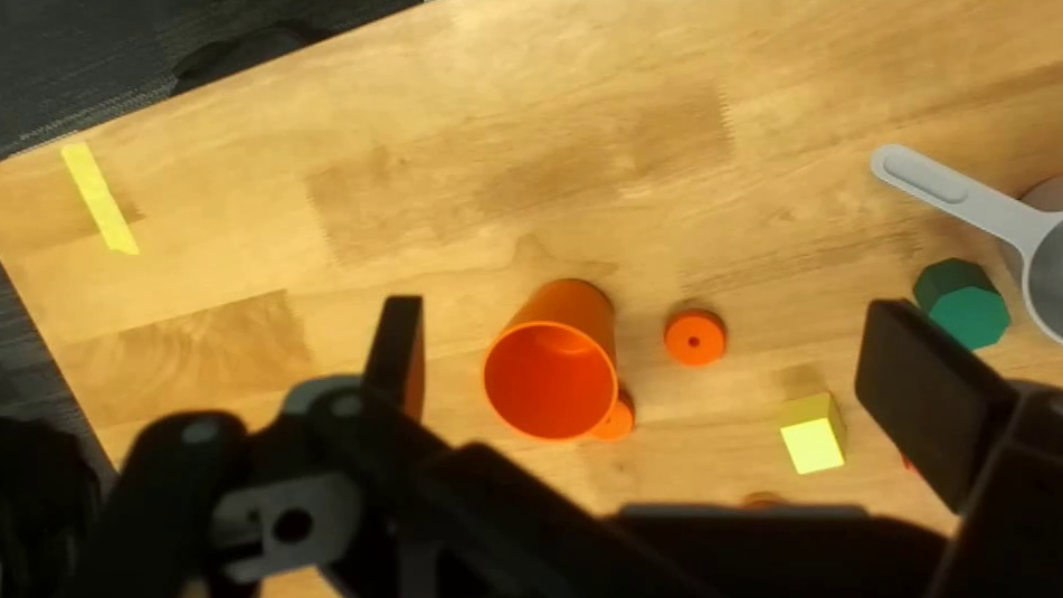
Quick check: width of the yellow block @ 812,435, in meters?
About 0.036 meters.
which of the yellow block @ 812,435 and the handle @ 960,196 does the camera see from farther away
Probably the yellow block.
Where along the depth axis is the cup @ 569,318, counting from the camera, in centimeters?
Depth: 45.2 centimeters.
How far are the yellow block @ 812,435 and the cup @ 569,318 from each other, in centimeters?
Roughly 16.9 centimeters in a straight line.
